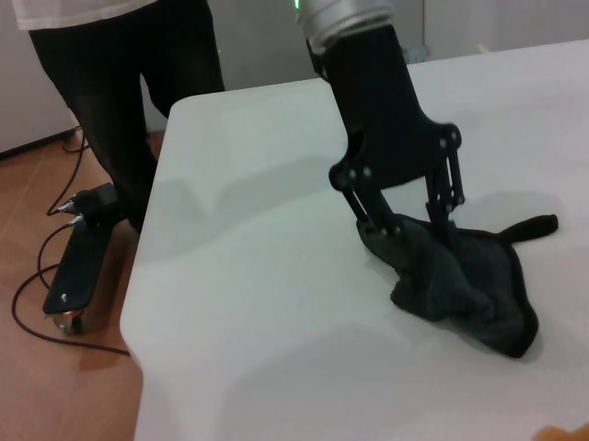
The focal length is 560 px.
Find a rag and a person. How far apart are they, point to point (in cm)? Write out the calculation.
Rag: pixel (464, 279), depth ≈ 34.8 cm
Person: pixel (121, 84), depth ≈ 130.3 cm
Offset in the image plane ≈ 63.0 cm
Depth offset = 130.3 - 34.8 = 95.5 cm
Straight-line distance = √(offset in the image plane² + depth offset²) = √(63.0² + 95.5²) = 114.4 cm
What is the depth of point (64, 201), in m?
1.907
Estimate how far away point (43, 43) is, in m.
1.190
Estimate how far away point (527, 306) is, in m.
0.345
